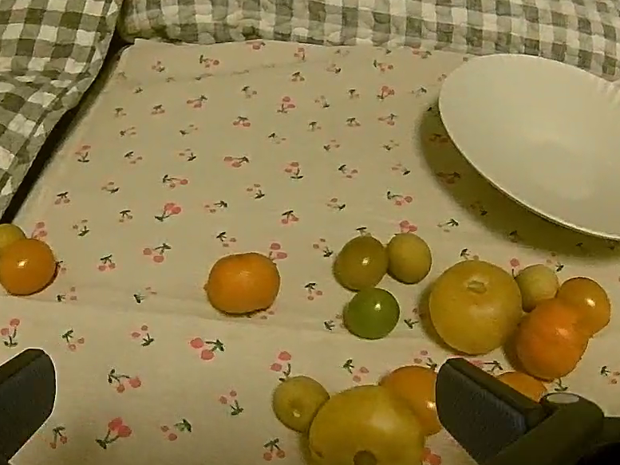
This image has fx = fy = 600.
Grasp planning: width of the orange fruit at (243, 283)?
4.1 cm
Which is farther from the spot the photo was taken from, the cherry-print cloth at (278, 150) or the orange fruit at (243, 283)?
The cherry-print cloth
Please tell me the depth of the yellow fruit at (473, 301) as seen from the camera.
29.2 cm
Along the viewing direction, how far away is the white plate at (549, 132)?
43.6 cm
